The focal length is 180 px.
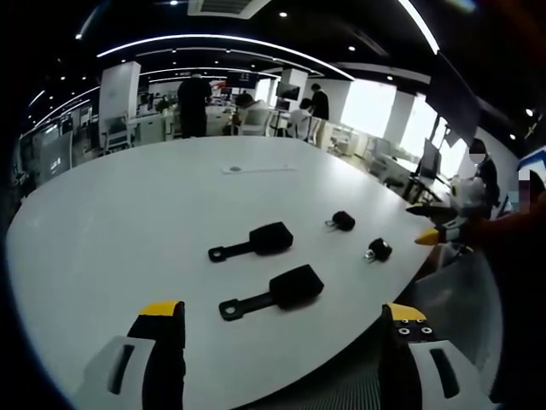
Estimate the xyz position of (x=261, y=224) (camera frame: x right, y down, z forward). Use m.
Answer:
(-0.044, 0.014, 0.398)

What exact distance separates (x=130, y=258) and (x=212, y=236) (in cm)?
17.6

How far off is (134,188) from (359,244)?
2.129 feet

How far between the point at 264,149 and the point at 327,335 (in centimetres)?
85.3

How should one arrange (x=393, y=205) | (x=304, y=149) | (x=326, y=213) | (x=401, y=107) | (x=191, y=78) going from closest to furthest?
(x=326, y=213), (x=393, y=205), (x=304, y=149), (x=191, y=78), (x=401, y=107)

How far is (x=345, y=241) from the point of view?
1.338 feet

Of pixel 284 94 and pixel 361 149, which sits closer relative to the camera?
pixel 284 94

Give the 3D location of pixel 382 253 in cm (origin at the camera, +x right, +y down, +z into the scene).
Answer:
(23.3, 8.2, 36.6)

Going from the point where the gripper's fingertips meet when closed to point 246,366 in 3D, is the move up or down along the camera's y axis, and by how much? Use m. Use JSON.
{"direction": "down", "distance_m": 0.128}

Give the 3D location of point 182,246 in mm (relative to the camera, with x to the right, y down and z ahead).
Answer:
(-185, 53, 300)

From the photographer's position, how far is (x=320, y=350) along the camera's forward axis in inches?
7.91

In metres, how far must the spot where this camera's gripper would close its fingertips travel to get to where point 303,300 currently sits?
0.171

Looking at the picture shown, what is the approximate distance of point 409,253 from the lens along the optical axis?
16.50 inches

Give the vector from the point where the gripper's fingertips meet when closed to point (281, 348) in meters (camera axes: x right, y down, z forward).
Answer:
(-0.003, 0.117, 0.083)

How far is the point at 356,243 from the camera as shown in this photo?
408 millimetres

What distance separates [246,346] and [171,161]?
67.1cm

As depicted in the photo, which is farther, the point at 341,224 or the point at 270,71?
the point at 270,71

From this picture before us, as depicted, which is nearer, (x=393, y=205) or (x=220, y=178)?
(x=220, y=178)

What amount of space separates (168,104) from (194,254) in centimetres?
317.9

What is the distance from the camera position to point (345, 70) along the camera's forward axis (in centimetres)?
364.5

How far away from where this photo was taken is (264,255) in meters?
0.327

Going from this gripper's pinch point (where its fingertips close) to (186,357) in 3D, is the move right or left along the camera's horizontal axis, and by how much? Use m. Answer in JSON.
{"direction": "left", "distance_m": 0.125}

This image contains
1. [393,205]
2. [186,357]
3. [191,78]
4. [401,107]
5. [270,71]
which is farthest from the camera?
[270,71]

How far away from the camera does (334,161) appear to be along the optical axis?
0.967 m

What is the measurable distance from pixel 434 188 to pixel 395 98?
3960mm

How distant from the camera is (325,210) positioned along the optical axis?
1.647 ft

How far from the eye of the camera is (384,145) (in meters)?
2.366
